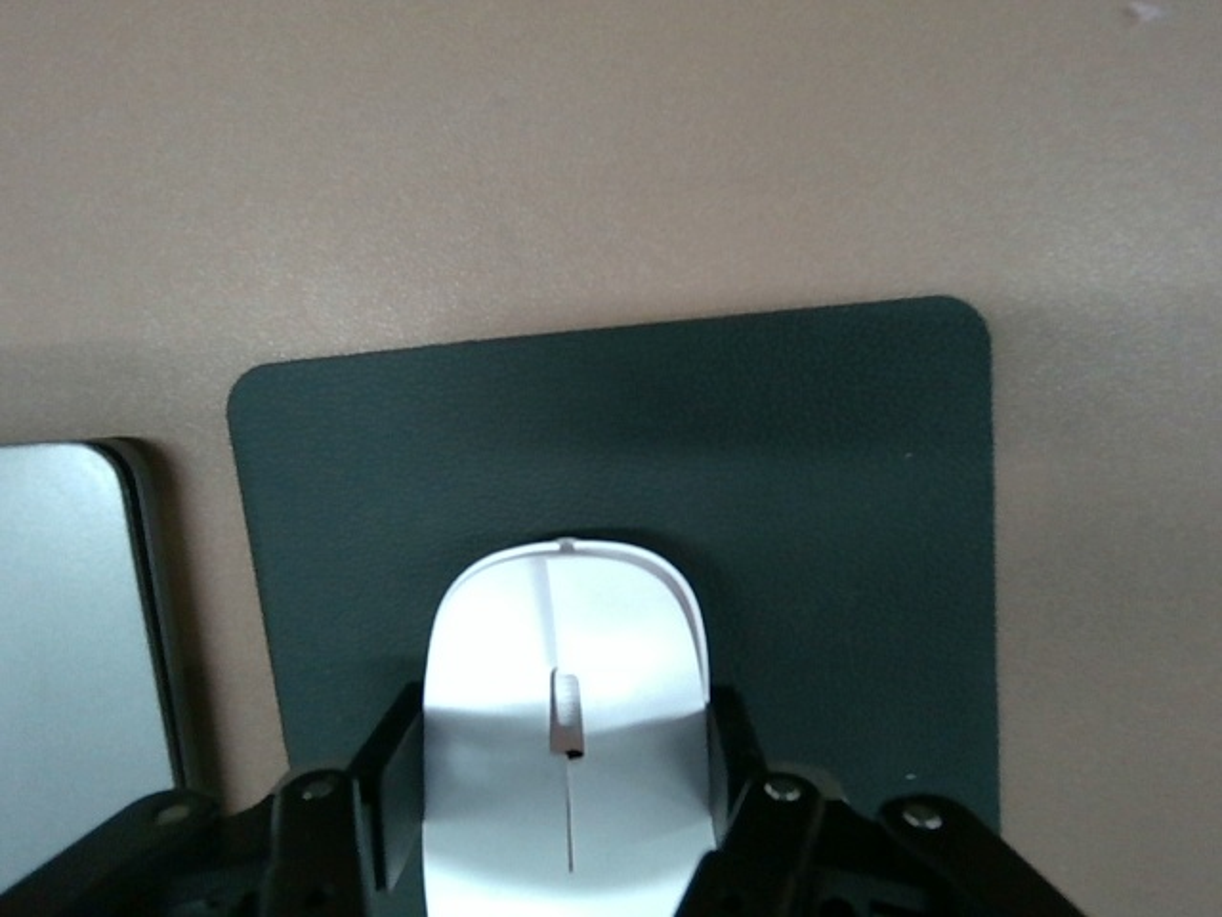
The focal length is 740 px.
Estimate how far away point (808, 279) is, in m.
0.15
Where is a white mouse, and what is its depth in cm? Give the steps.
Position in the image: (568, 633)
Opposite edges: (424, 727), (713, 727)
Size in the image = 713 - 424 = 289 px
Physical size ≈ 5.3 cm
Depth = focal length * physical size / size in the image = 740 * 5.3 / 289 = 13.6 cm
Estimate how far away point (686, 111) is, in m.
0.15
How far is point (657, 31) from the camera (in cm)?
14.6
